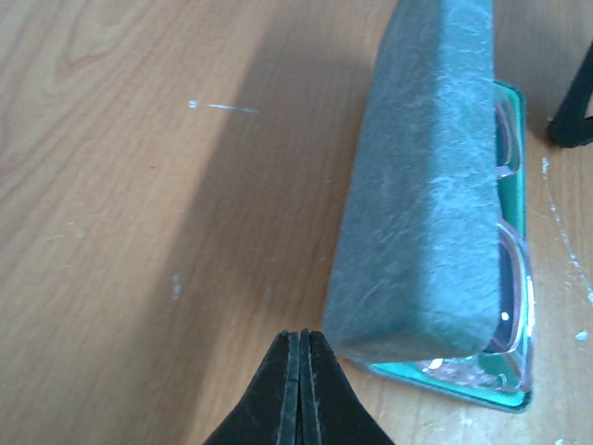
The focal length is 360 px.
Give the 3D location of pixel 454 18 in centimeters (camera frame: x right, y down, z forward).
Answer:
(4.7, -5.9, 10.4)

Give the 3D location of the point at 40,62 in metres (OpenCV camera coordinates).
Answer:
(-0.124, -0.079, 0.175)

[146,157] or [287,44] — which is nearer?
[146,157]

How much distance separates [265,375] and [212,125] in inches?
5.25

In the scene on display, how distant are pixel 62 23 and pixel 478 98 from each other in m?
0.205

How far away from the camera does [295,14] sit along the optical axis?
0.214 metres

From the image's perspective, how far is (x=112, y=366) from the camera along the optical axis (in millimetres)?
128

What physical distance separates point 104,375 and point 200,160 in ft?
0.308

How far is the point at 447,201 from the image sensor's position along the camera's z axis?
0.081m

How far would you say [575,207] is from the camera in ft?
0.616

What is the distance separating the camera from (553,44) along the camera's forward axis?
0.790 ft

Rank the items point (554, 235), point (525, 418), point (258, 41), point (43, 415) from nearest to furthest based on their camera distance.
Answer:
point (43, 415), point (525, 418), point (554, 235), point (258, 41)

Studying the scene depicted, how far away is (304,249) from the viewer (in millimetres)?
156

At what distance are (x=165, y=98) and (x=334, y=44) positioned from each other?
102 mm

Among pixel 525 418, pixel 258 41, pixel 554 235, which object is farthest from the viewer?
pixel 258 41

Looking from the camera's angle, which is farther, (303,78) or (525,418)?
(303,78)

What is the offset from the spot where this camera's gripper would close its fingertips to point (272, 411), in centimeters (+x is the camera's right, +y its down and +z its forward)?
(-0.5, -0.4, -3.6)

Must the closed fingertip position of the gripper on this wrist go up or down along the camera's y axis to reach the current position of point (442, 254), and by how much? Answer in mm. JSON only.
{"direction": "up", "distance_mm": 28}

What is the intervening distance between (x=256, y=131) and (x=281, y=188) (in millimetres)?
33

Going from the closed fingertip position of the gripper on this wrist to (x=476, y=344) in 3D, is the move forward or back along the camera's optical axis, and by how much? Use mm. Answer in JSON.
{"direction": "back", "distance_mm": 22}

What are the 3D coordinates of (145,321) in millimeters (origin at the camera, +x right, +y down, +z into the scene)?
(-56, 37, 135)

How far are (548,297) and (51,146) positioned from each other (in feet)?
0.765

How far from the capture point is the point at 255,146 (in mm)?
173

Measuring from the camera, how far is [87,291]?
0.136 meters

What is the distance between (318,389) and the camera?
0.213 ft

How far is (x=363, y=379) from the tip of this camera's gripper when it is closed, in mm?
56

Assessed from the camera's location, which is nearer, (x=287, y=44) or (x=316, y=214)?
(x=316, y=214)
